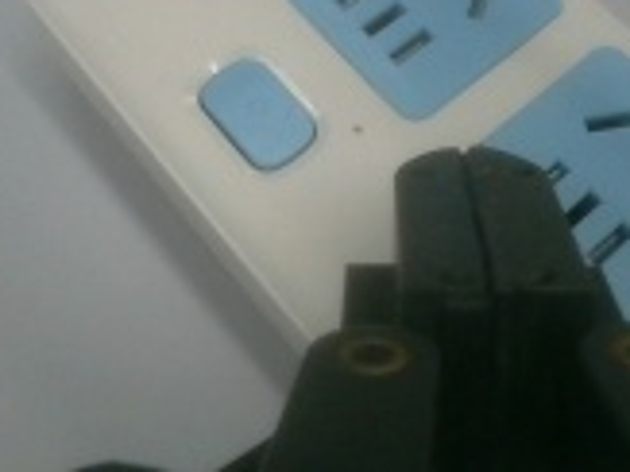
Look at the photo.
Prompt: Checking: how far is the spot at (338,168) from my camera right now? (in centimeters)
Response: 12.2cm.

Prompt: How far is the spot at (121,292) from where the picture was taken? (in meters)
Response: 0.148m.

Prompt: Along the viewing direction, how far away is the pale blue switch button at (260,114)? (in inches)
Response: 4.9in.

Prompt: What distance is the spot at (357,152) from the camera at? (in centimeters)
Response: 12.3cm.

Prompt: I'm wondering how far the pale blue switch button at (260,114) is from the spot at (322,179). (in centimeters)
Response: 1.4cm.

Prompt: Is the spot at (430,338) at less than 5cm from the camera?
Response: No.

